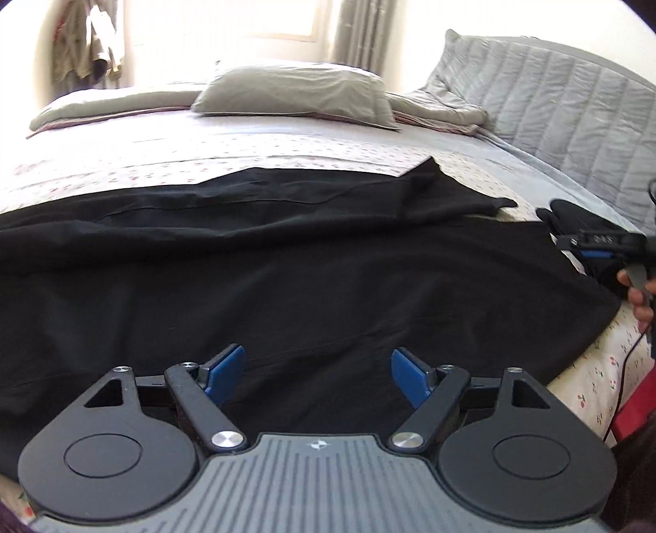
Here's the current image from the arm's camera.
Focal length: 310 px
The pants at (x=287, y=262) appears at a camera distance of 25.7 cm.
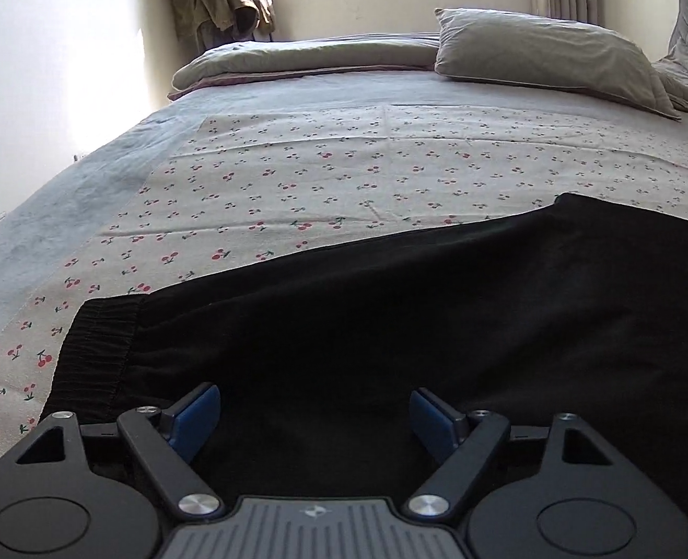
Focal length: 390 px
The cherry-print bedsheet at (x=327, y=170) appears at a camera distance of 40.5 cm.
